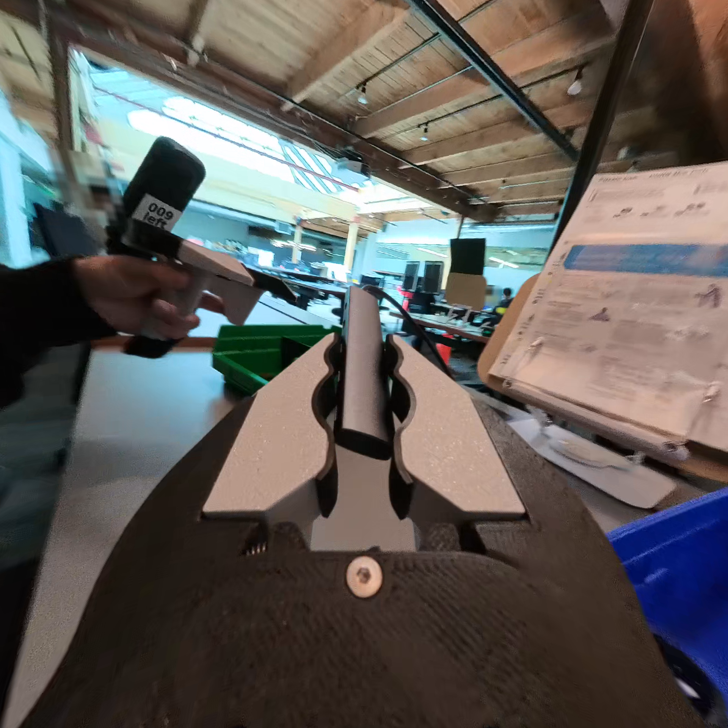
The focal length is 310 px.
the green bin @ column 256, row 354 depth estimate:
59 cm
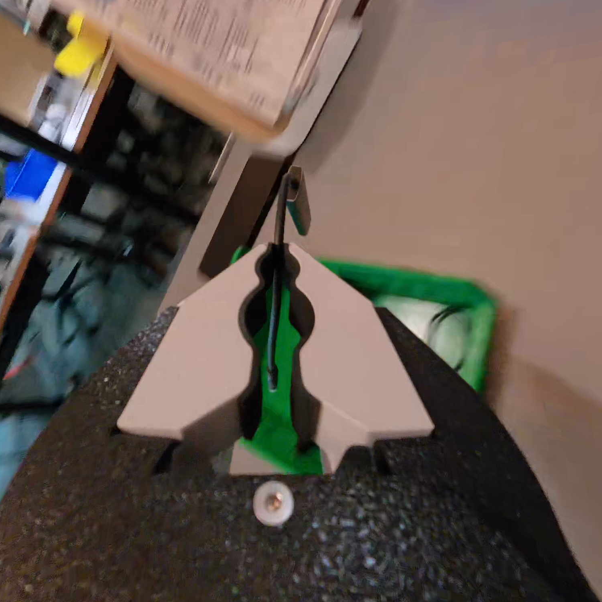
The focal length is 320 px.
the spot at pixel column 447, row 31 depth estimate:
43 cm
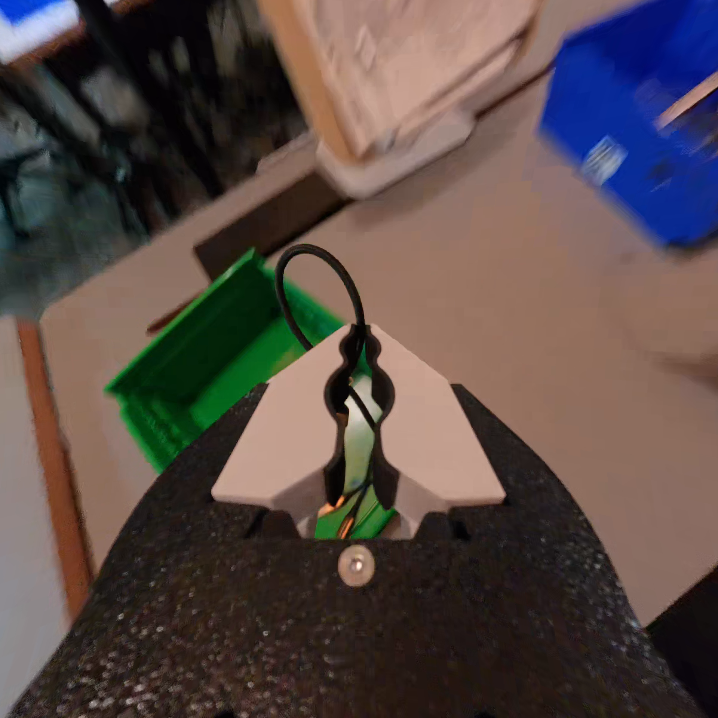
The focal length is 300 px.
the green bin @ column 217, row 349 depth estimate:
38 cm
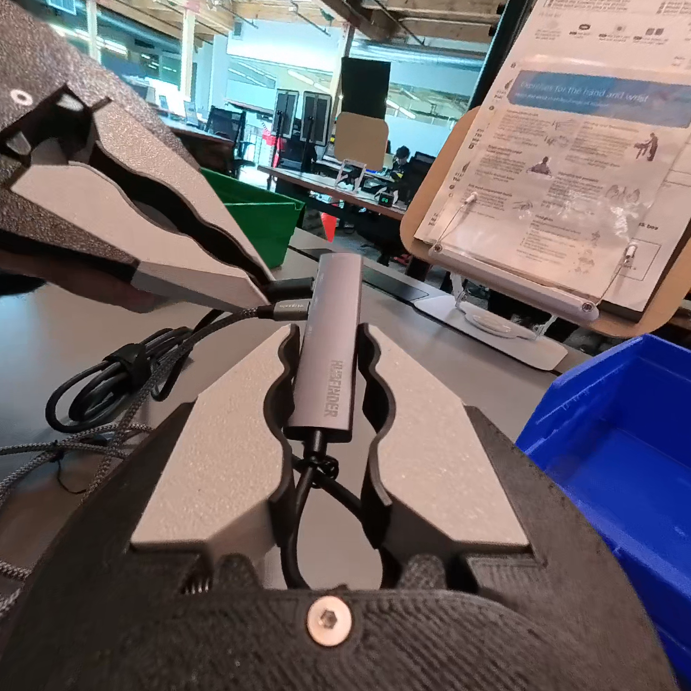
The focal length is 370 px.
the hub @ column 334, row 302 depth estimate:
16 cm
